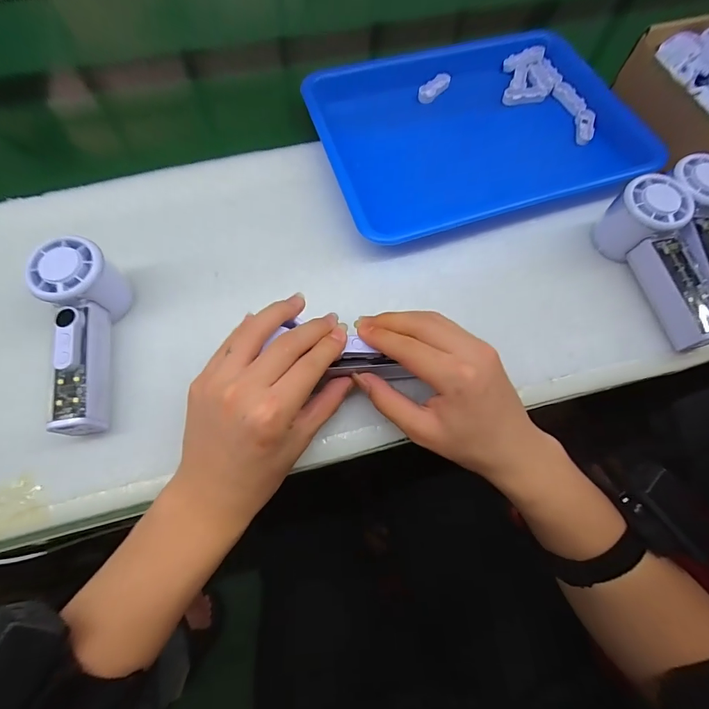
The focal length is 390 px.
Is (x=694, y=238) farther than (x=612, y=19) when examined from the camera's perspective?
No

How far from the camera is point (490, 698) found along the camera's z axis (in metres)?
0.350

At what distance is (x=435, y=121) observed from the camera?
46.1 cm

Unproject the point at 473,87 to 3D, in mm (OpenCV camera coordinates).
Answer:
(146, -329, 476)

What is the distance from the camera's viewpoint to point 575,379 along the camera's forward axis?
1.088 feet

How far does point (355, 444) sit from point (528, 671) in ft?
0.862

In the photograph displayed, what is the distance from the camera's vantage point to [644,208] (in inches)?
13.21

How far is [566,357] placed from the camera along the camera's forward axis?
336mm

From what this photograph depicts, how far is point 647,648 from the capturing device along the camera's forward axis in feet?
0.902

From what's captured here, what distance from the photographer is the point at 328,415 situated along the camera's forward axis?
28.8 centimetres

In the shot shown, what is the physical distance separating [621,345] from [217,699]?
98.1 cm

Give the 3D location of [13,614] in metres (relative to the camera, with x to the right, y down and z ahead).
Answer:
(-0.166, 0.127, 0.188)

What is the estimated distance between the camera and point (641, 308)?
0.358m

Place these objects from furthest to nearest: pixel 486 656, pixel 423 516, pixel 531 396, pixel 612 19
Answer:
pixel 612 19 → pixel 423 516 → pixel 486 656 → pixel 531 396

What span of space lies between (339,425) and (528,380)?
0.164m

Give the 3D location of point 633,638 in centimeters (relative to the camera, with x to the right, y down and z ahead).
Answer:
(20.0, 20.4, 27.8)

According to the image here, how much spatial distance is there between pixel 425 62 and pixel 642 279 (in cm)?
35.5

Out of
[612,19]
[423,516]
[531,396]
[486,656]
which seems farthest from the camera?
[612,19]

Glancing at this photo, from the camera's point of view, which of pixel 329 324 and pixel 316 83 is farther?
pixel 316 83

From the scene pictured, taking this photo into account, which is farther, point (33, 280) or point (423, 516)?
point (423, 516)

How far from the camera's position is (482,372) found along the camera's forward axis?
252 millimetres

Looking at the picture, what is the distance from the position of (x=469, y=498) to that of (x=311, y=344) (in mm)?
275

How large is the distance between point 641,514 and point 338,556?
0.303 m
